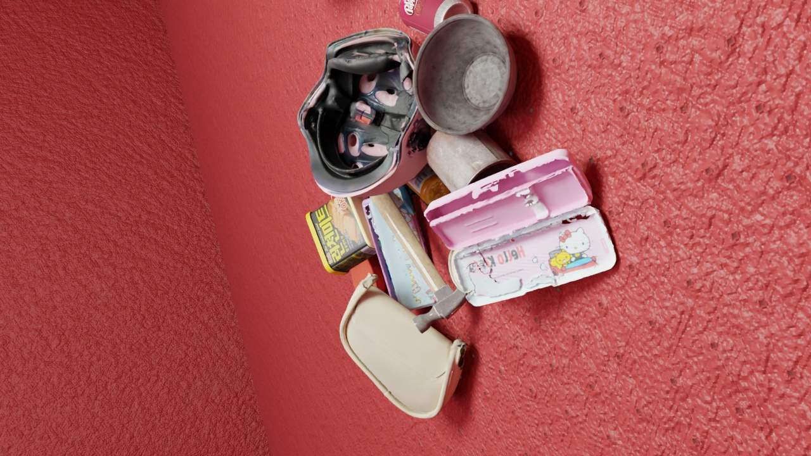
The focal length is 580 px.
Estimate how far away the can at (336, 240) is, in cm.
109.1
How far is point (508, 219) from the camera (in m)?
0.67
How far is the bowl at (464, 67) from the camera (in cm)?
73.6
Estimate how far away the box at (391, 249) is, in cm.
103.5
